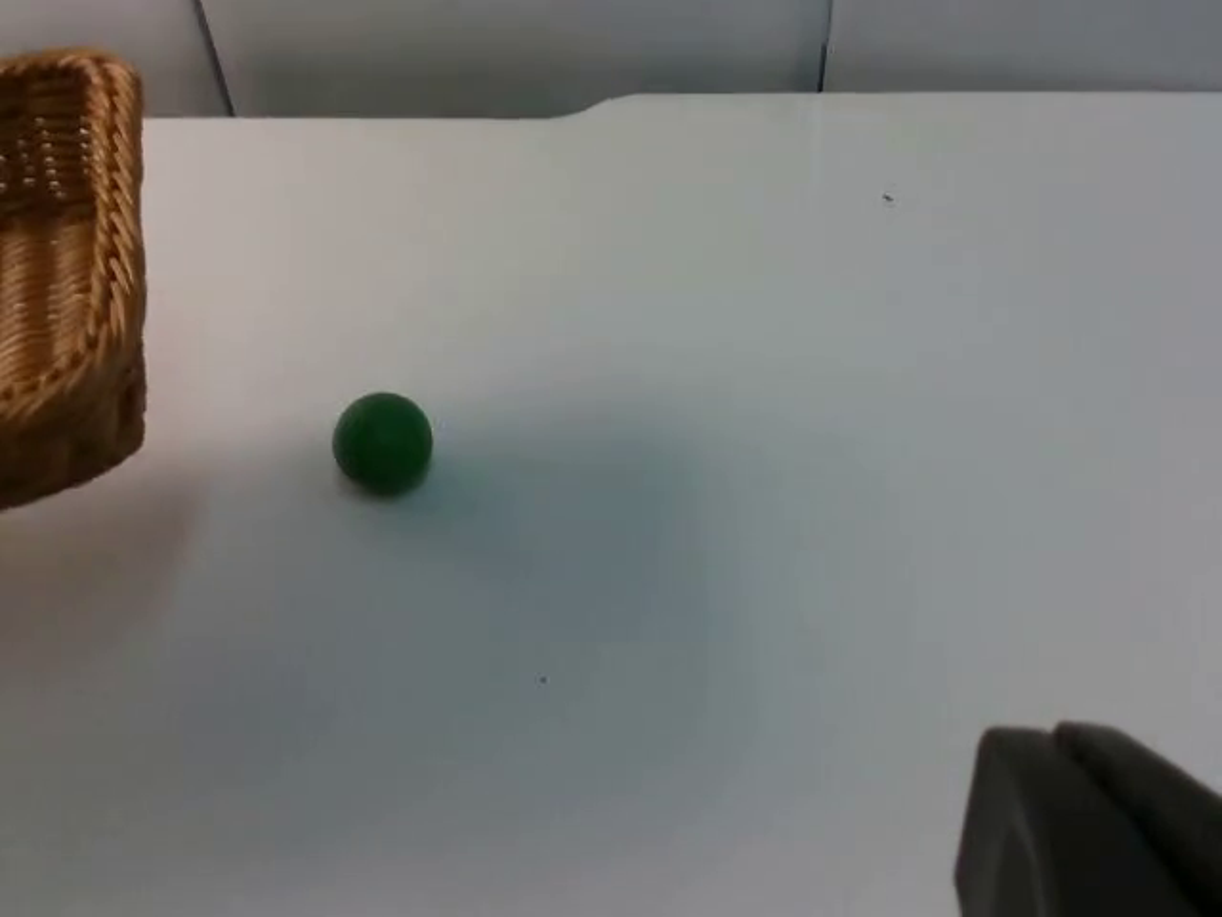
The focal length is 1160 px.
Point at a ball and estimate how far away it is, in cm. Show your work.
Location: (384, 440)
Opposite edges: (382, 392), (382, 497)
Apparent size = 497 - 392 = 105 px
True size: about 4.8 cm
Depth = focal length * true size / apparent size = 1160 * 4.8 / 105 = 53.0 cm
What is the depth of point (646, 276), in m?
0.63
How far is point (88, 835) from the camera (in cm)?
42.3
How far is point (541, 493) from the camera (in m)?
0.53
